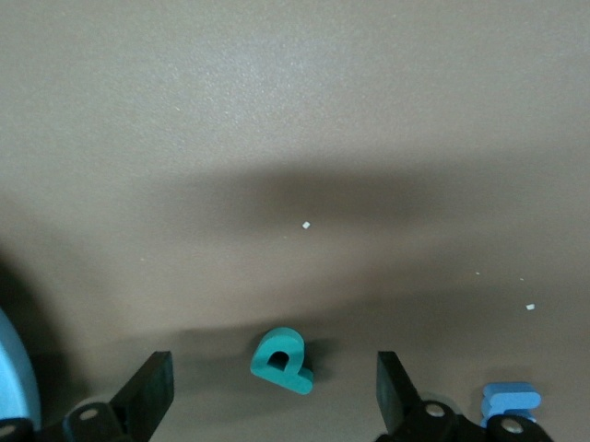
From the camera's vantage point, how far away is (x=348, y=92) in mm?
147

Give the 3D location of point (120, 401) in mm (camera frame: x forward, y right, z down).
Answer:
(114, -57, 57)

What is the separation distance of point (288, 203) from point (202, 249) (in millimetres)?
44

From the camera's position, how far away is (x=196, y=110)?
0.487 ft

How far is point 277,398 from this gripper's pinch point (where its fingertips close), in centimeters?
2.9

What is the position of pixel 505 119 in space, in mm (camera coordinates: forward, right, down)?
(149, 87, -44)

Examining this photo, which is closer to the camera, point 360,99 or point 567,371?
point 360,99

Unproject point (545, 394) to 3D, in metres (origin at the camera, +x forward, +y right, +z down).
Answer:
(0.178, 0.124, 0.085)

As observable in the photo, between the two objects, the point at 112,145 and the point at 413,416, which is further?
the point at 112,145

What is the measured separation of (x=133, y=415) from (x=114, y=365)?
0.07m

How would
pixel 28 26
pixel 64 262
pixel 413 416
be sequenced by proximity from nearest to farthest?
pixel 413 416
pixel 28 26
pixel 64 262

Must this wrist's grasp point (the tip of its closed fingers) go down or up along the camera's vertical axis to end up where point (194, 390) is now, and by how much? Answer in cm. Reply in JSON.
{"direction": "down", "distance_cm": 2.1}

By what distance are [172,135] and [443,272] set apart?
13.5 centimetres

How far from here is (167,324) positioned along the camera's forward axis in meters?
0.17

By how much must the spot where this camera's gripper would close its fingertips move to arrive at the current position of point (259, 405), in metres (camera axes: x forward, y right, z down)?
(0.016, -0.009, 0.030)

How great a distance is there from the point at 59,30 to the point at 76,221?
0.08 metres

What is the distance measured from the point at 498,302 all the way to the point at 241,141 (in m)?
0.14

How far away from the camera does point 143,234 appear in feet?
0.53

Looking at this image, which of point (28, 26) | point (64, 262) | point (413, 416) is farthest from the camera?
point (64, 262)

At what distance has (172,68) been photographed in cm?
14.5

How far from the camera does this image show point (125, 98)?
0.15 m

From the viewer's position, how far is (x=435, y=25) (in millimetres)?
141

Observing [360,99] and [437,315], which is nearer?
[360,99]

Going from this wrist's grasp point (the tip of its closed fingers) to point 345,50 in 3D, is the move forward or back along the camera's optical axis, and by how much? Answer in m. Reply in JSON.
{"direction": "back", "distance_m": 0.021}

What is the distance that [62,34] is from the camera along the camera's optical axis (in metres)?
0.14

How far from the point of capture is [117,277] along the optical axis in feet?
0.54

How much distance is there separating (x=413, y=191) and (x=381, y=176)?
0.052 ft
